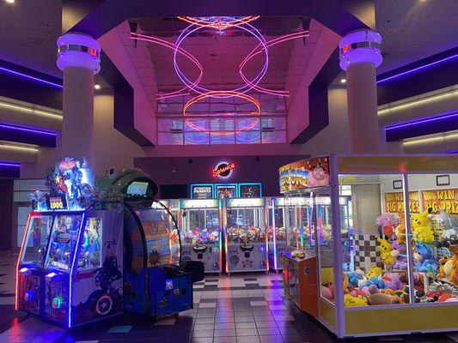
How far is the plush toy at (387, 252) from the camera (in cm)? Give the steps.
Edge pixels: (382, 238), (390, 265)
Physical size ≈ 38.7 cm
Size in the image = √((390 - 382)² + (265 - 238)²) = 28 px
Focal length ≈ 370 px
Distance from the camera = focal length × physical size / size in the image = 370 × 38.7 / 28 = 511.4 cm
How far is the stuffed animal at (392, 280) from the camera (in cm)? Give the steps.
Edge pixels: (384, 284), (404, 284)
Physical size ≈ 27.0 cm
Size in the image = 404 - 384 = 20 px
Distance from the camera = focal length × physical size / size in the image = 370 × 27.0 / 20 = 499.5 cm
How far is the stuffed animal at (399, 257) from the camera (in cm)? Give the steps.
Edge pixels: (396, 240), (398, 269)
Physical size ≈ 38.6 cm
Size in the image = √((398 - 396)² + (269 - 240)²) = 29 px
Distance from the camera = focal length × physical size / size in the image = 370 × 38.6 / 29 = 492.5 cm
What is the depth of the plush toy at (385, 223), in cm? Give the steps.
Edge pixels: (384, 213), (384, 235)
Physical size ≈ 31.1 cm
Size in the image = 235 - 213 = 22 px
Distance from the camera = focal length × physical size / size in the image = 370 × 31.1 / 22 = 523.0 cm
